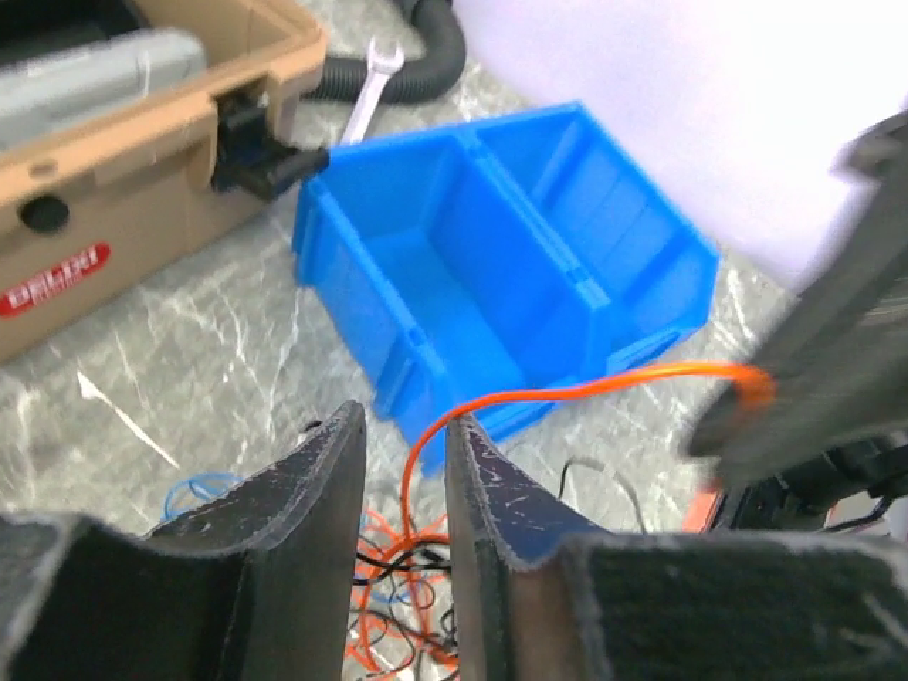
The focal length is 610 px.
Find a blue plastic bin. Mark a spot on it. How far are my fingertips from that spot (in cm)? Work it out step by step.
Where the fingertips would meet: at (406, 416), depth ≈ 14.9 cm
Blue plastic bin: at (510, 270), depth ≈ 50.2 cm
Ahead = object depth - fingertip depth = 50.2 - 14.9 = 35.3 cm
Right of the fingertips ≈ 7.1 cm
Down from the fingertips ≈ -7.8 cm
Straight-line distance = √(ahead² + right² + down²) = √(35.3² + 7.1² + (-7.8)²) = 36.8 cm
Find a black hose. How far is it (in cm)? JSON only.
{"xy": [430, 74], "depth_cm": 68.3}
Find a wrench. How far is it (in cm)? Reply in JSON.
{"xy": [385, 64], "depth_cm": 62.8}
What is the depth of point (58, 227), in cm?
34.7
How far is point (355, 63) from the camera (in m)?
0.64
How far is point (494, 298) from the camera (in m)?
0.54
